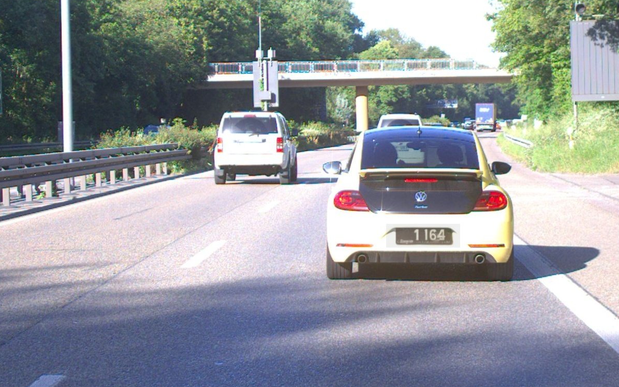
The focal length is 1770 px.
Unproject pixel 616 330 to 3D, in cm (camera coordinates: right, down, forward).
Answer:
(231, 102, 1336)

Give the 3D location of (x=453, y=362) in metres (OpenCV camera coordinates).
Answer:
(0.93, 1.08, 11.49)

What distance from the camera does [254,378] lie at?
10.8 meters

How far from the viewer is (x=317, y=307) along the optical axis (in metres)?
15.1

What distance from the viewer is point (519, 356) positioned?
11.8 meters

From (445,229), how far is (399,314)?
1.16 m

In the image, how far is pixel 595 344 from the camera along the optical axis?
41.1 feet

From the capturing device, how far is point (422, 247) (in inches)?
606

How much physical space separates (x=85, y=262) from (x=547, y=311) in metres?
6.60

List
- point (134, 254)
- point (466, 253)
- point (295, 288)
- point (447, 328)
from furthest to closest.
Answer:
point (134, 254) > point (295, 288) > point (466, 253) > point (447, 328)

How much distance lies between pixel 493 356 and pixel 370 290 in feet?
14.6

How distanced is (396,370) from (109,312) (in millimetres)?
3943

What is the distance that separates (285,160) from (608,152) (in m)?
11.5

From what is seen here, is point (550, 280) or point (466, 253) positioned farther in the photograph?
point (550, 280)

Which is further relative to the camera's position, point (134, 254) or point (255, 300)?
point (134, 254)

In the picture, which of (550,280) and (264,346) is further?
(550,280)

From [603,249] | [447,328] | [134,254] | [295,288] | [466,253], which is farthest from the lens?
[603,249]

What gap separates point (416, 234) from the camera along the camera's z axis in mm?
15327

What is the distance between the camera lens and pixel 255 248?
21608mm

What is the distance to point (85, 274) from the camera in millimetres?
17962

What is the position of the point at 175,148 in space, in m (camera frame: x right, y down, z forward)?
(-3.96, -1.31, 52.46)

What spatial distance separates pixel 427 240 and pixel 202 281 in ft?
9.79

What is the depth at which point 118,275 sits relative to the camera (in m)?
18.2
